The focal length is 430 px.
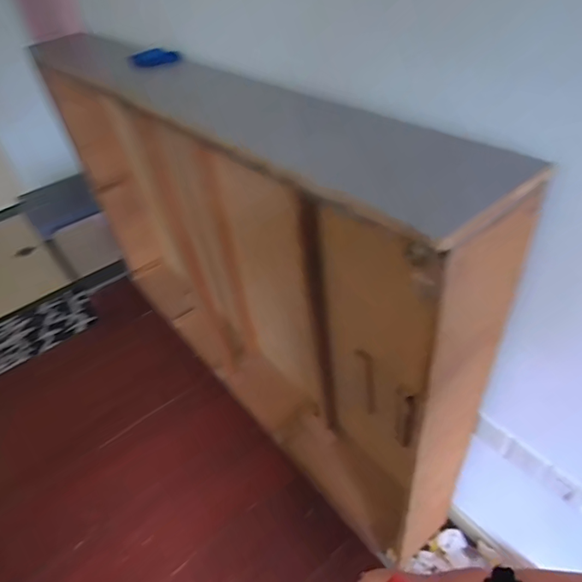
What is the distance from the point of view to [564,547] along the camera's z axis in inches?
39.93

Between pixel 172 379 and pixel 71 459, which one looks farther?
pixel 172 379

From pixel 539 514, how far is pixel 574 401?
16.30 inches

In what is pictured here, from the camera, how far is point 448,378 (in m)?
0.896

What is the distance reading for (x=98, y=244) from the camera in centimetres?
242.7

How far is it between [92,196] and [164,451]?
1368 millimetres

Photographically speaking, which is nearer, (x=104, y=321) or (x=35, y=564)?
(x=35, y=564)

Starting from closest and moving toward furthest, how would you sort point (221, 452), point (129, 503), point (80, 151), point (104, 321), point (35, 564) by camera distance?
point (35, 564) < point (129, 503) < point (221, 452) < point (80, 151) < point (104, 321)

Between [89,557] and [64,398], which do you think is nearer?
[89,557]

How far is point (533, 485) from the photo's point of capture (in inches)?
39.25

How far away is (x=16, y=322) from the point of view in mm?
2452

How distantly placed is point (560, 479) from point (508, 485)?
172mm

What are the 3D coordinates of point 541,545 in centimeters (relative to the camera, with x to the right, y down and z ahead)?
(62.3, 63.2, 107.5)

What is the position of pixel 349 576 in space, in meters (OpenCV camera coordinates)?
(0.227, 1.114, 1.687)

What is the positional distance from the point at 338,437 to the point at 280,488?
42.3cm

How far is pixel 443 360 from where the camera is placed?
0.891 meters

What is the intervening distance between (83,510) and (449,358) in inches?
58.85

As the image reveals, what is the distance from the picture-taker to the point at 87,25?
6.048 ft

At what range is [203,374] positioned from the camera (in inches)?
78.46

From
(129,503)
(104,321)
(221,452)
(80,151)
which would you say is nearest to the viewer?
(129,503)

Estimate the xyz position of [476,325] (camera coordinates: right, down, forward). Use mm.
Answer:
(351, 65, 817)

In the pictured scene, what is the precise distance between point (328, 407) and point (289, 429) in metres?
0.225

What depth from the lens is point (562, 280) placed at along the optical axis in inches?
25.43
